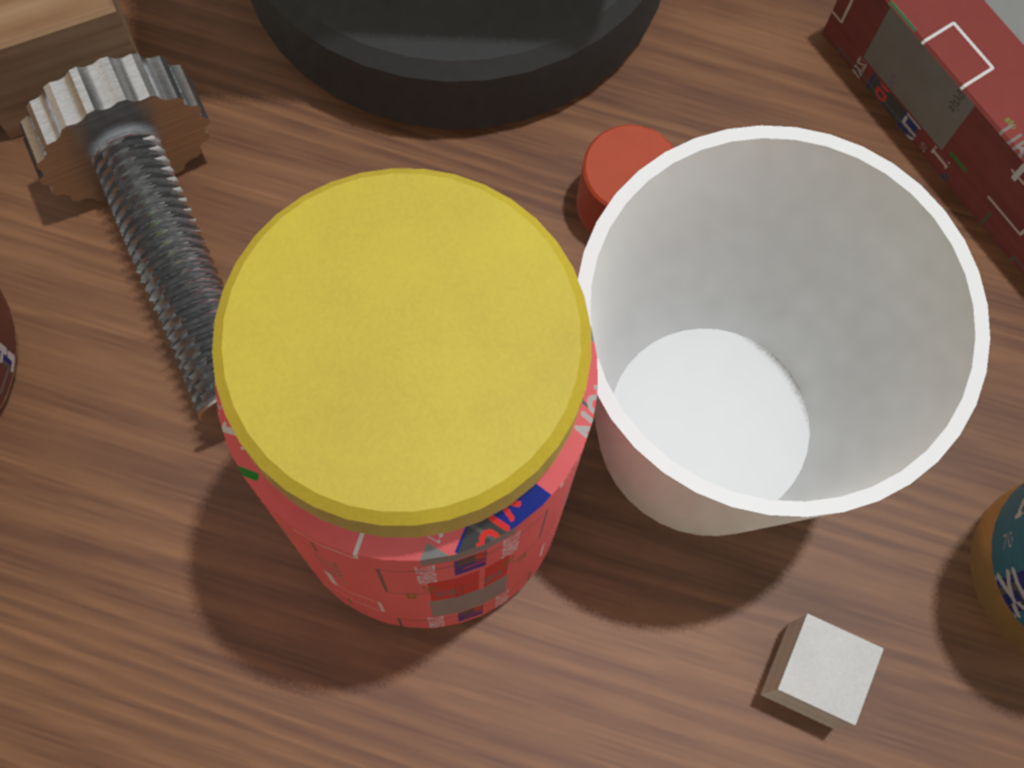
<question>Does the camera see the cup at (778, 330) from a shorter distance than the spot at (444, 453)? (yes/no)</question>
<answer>No</answer>
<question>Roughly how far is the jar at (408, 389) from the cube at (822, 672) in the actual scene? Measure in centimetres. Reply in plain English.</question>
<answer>Between the jar at (408, 389) and the cube at (822, 672), the distance is 15.3 cm.</answer>
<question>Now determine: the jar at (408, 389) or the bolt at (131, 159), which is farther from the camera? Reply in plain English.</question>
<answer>Between the bolt at (131, 159) and the jar at (408, 389), the one that lies farther from the camera is the bolt.</answer>
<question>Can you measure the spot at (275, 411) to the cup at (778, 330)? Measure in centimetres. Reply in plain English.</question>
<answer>The real-world distance between the spot at (275, 411) and the cup at (778, 330) is approximately 17.4 cm.</answer>
